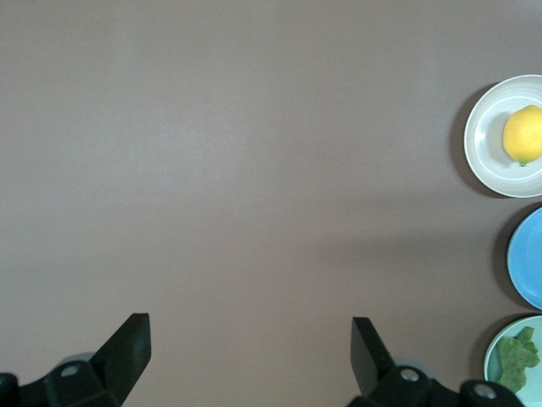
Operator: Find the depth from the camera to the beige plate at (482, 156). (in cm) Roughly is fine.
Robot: 57 cm
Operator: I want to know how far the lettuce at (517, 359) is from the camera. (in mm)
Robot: 589 mm
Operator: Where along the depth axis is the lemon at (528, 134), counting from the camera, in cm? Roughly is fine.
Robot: 52 cm
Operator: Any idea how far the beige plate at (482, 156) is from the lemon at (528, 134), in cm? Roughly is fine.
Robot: 7 cm
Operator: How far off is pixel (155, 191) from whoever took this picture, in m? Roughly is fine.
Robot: 0.61 m
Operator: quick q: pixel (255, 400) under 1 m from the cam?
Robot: yes
